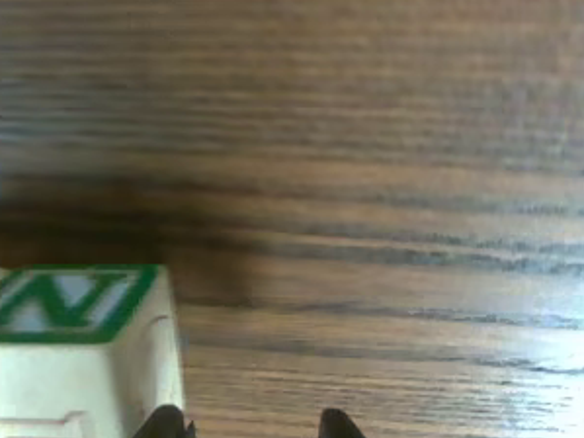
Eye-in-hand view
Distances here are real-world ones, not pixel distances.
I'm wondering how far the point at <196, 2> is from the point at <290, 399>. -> ~7.5 cm.
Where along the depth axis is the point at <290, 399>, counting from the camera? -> ~12.4 cm.
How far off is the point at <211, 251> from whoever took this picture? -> ~11.5 cm.
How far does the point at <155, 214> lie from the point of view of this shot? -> ~11.4 cm.
